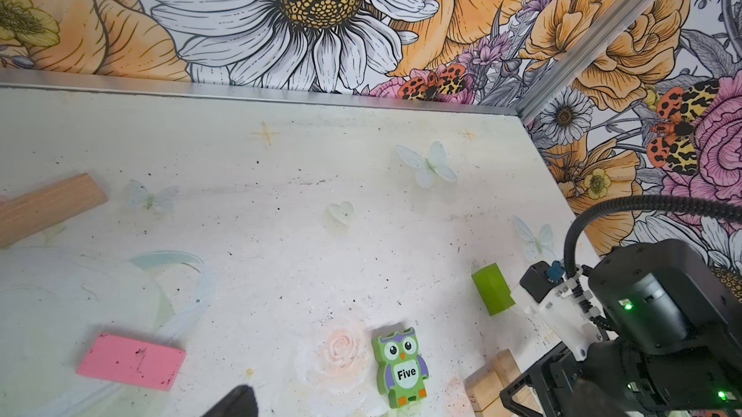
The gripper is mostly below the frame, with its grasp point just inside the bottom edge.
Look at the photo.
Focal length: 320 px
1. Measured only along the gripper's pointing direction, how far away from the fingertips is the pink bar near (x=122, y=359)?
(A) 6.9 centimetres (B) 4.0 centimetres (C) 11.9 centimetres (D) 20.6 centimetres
C
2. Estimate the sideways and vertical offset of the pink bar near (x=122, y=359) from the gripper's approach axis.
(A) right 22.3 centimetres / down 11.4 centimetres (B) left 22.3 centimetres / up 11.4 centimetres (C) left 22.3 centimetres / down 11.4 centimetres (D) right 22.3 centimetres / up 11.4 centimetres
C
